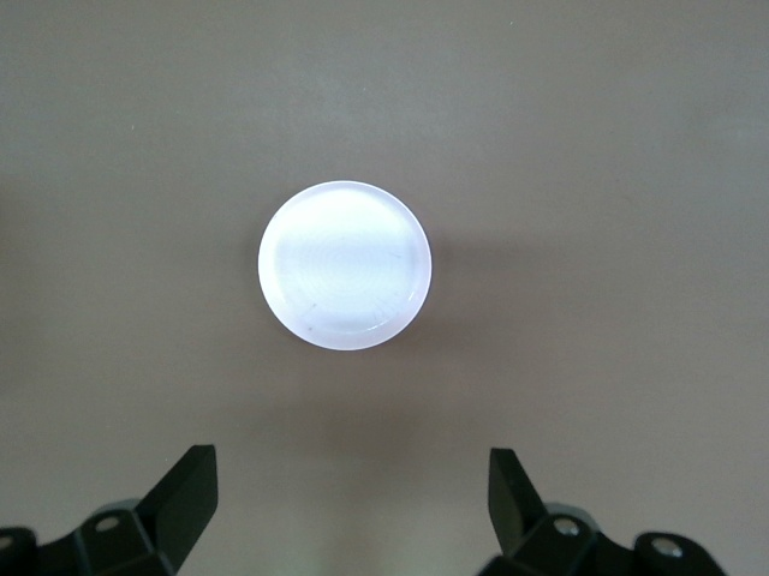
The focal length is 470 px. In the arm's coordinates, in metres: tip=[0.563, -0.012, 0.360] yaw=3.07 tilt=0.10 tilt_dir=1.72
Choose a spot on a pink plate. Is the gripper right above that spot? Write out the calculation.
Pink plate: at (345, 283)
Spot straight below the gripper: (366, 273)
Offset right in the image ≈ -0.023 m
Offset up in the image ≈ -0.012 m
Image right, in the arm's axes = (cos(yaw), sin(yaw)) = (cos(3.07), sin(3.07)) = (-0.997, 0.072)
Image up, in the arm's axes = (-sin(yaw), cos(yaw)) = (-0.072, -0.997)
Move = offset right × image right + offset up × image up = -0.023 × (-0.997, 0.072) + (-0.012) × (-0.072, -0.997) = (0.024, 0.010) m
Target = tip + move = (0.563, -0.012) + (0.024, 0.010) = (0.587, -0.002) m
Length of the move = √(0.024² + 0.010²) = 0.026 m
Lined up (within 0.02 m)? 0.026 ≥ 0.02, so no
